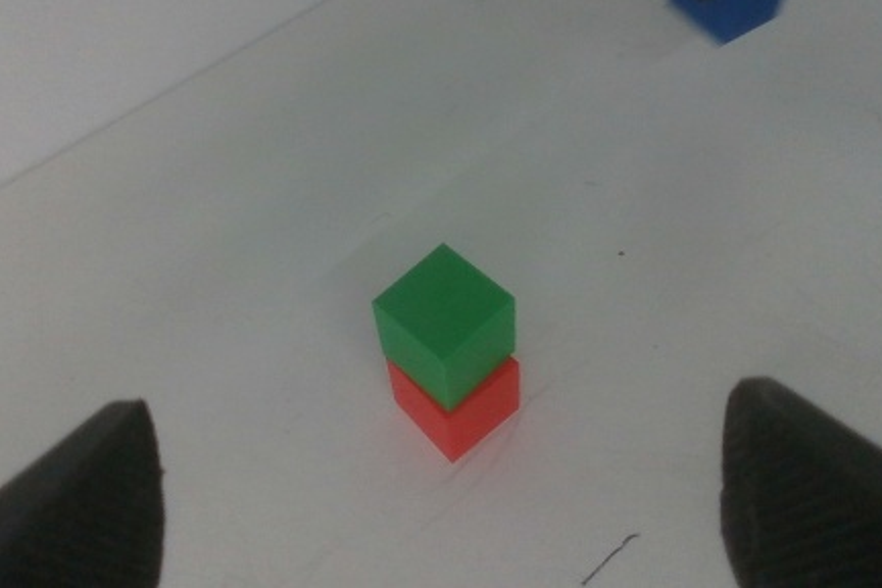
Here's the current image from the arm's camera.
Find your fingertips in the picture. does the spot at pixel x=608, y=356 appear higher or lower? higher
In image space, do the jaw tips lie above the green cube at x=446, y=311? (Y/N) N
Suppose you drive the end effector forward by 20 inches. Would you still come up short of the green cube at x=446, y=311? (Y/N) N
